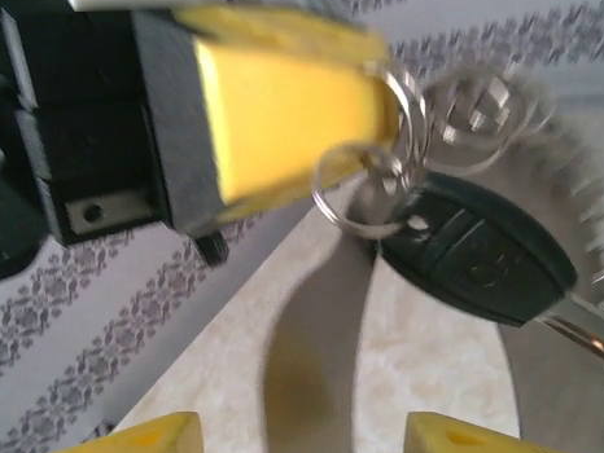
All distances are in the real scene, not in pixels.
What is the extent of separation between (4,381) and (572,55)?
2.844 ft

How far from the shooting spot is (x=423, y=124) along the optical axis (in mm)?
101

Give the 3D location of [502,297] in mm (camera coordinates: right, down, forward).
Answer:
(38, 13, 96)

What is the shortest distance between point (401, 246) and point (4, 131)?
0.196 metres

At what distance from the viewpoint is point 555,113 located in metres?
0.615

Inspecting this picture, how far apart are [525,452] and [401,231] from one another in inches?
1.70

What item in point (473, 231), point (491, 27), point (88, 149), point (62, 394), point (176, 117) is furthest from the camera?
point (62, 394)

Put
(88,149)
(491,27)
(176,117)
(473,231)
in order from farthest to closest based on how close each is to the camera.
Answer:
(491,27), (88,149), (176,117), (473,231)

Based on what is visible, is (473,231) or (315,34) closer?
(473,231)

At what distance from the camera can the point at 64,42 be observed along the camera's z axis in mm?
135

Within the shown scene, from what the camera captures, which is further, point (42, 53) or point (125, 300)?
point (125, 300)

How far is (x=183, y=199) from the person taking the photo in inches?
5.21

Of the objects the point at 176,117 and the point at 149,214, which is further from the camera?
the point at 149,214

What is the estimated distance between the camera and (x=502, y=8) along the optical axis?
2.006 feet

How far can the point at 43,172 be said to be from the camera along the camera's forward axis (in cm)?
14.4

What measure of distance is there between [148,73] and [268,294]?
633 mm

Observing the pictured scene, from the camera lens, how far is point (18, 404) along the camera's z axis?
0.740 m

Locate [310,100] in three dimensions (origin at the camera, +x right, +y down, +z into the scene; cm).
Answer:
(0.2, -2.5, 10.3)

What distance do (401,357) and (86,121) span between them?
42.4 cm

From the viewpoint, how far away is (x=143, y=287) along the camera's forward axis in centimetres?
79.5

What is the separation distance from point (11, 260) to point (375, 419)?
349mm

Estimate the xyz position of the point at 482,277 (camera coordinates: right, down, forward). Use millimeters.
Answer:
(34, 10, 95)

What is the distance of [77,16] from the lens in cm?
13.6
